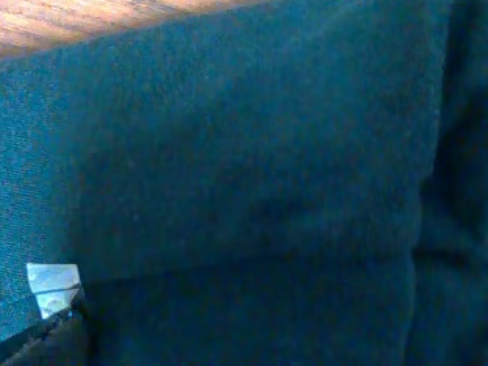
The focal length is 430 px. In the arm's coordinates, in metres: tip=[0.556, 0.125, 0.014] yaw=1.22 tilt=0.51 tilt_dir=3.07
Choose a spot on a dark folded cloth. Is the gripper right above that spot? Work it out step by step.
Dark folded cloth: pixel (251, 205)
Going straight down, the gripper lands at: (279, 326)
Offset right in the picture ≈ -0.007 m
Offset up in the picture ≈ 0.027 m
Picture right, in the arm's axes = (cos(yaw), sin(yaw)) = (cos(1.22), sin(1.22)) = (0.344, 0.939)
Picture up, in the arm's axes = (-sin(yaw), cos(yaw)) = (-0.939, 0.344)
Move = offset right × picture right + offset up × picture up = -0.007 × (0.344, 0.939) + 0.027 × (-0.939, 0.344) = (-0.028, 0.003) m
Target = tip + move = (0.556, 0.125) + (-0.028, 0.003) = (0.528, 0.128) m
Length of the move = √((-0.028)² + 0.003²) = 0.028 m
Lined up (within 0.02 m)? 0.028 ≥ 0.02, so no
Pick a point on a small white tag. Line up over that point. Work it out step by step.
Small white tag: pixel (54, 280)
Going straight down, the gripper lands at: (279, 326)
Offset right in the picture ≈ -0.061 m
Offset up in the picture ≈ 0.006 m
Picture right, in the arm's axes = (cos(yaw), sin(yaw)) = (cos(1.22), sin(1.22)) = (0.344, 0.939)
Picture up, in the arm's axes = (-sin(yaw), cos(yaw)) = (-0.939, 0.344)
Move = offset right × picture right + offset up × picture up = -0.061 × (0.344, 0.939) + 0.006 × (-0.939, 0.344) = (-0.027, -0.055) m
Target = tip + move = (0.556, 0.125) + (-0.027, -0.055) = (0.529, 0.070) m
Length of the move = √((-0.027)² + (-0.055)²) = 0.061 m
Already lined up (within 0.02 m)? 0.061 ≥ 0.02, so no
